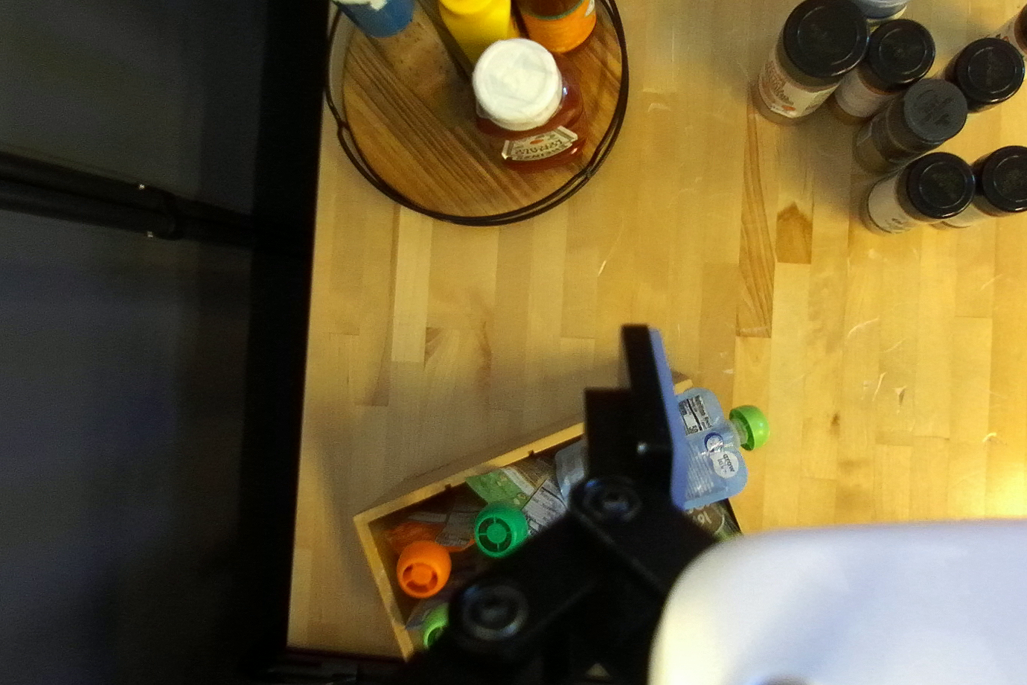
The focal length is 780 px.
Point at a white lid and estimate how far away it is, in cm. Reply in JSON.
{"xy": [516, 69], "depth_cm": 47.5}
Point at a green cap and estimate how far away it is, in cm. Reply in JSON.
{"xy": [501, 524], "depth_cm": 48.0}
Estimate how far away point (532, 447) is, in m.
0.55
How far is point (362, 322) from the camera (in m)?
0.66
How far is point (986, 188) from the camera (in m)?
0.51
